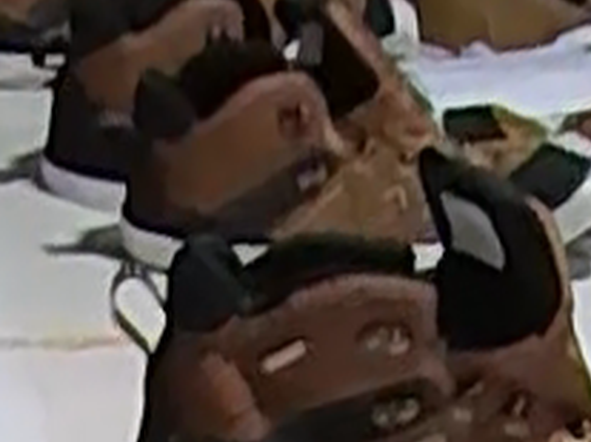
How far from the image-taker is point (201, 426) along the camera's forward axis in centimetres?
73.4

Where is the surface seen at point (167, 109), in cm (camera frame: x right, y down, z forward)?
(-7.3, -6.3, 105.9)

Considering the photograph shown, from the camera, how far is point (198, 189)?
107.3 cm

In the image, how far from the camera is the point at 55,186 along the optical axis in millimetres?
1228

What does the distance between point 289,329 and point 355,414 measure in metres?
0.05

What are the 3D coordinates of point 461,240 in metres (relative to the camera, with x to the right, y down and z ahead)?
(0.062, 0.007, 0.681)

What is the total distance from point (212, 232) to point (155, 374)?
0.38 m

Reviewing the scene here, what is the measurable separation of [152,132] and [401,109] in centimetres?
17.9

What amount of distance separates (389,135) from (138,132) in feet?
0.62

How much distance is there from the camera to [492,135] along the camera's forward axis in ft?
3.57

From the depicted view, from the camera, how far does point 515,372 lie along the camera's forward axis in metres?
0.71

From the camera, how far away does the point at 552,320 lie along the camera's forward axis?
2.298 ft

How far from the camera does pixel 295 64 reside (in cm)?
106.4

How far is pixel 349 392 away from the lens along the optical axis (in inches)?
28.04

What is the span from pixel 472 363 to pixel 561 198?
409 mm

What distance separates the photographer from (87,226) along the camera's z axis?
1.17 m

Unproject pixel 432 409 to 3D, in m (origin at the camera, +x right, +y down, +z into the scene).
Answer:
(0.053, 0.073, 0.711)
